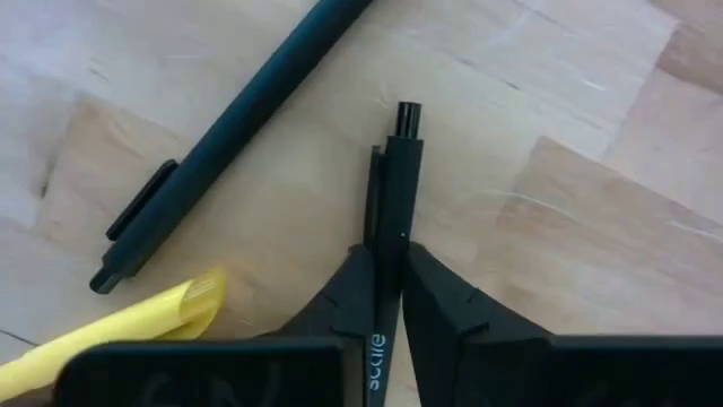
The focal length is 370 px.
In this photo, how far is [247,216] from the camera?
0.317 ft

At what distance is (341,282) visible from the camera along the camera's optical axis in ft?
0.26

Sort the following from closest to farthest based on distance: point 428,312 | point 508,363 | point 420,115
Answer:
point 508,363
point 428,312
point 420,115

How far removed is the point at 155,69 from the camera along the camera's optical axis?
0.09 metres

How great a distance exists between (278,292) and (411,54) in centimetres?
7.2

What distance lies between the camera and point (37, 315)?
98 mm

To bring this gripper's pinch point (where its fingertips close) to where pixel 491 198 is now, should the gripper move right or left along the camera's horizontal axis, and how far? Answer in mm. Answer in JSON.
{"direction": "right", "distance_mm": 25}

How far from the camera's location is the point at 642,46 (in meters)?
0.10

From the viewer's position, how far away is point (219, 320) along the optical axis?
101 mm

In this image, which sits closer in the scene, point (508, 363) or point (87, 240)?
point (508, 363)

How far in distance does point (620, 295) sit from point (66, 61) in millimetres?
161

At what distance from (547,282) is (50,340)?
13.9 centimetres

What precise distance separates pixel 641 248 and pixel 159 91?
0.14m

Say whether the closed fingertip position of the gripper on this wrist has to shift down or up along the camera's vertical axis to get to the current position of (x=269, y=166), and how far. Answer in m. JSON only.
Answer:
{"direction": "up", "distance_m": 0.028}

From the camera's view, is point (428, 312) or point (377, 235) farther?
point (377, 235)

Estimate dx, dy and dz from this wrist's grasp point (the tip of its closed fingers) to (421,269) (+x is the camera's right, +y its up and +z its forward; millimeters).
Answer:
(4, 3, -23)

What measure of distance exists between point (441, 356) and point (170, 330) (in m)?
0.07

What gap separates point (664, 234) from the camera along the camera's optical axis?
0.10m

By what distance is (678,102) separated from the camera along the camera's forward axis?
0.10 metres

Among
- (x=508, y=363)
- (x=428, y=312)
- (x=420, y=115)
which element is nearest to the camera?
(x=508, y=363)

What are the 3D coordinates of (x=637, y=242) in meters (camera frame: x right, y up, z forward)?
(0.079, -0.011, 0.104)

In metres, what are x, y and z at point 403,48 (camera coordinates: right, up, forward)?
(0.011, 0.039, 0.092)

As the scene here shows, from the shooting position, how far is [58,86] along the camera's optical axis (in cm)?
8.9

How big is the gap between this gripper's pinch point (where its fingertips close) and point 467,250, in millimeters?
21

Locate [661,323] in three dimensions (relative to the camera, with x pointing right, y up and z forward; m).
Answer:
(0.090, -0.036, 0.109)

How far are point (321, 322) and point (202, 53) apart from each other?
7.1cm
